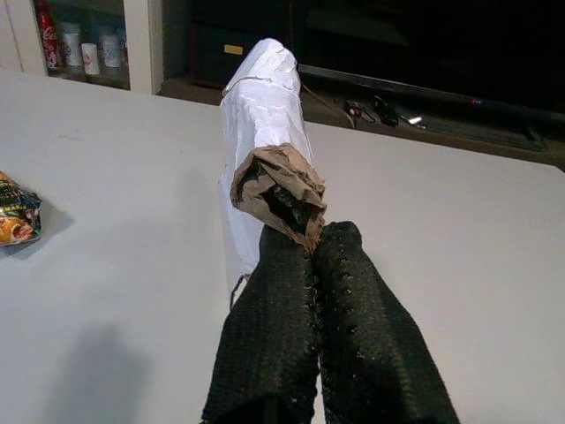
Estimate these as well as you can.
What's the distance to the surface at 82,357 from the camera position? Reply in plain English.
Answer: I'd say 20.5 cm.
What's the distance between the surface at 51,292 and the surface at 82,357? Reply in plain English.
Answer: Estimated: 5.7 cm.
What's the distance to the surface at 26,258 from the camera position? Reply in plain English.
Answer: Depth: 25.6 cm.
